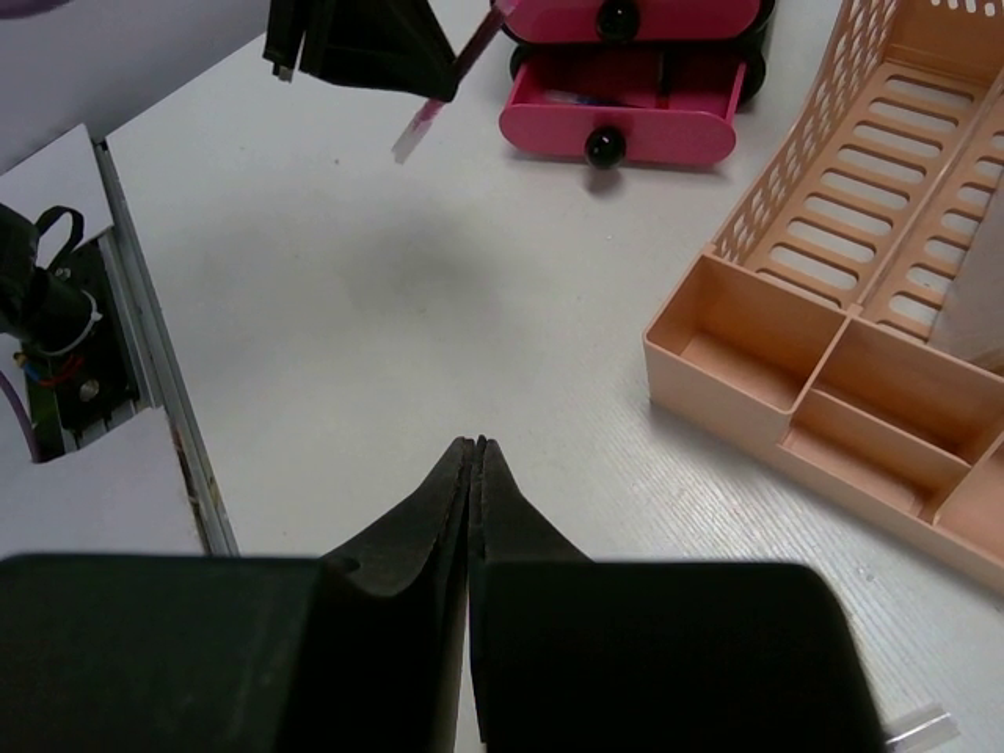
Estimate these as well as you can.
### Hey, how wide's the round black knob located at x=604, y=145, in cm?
2.8 cm

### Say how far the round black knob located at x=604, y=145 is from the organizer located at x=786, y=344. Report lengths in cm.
19.6 cm

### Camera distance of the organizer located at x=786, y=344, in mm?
358 mm

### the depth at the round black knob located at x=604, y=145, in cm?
44.3 cm

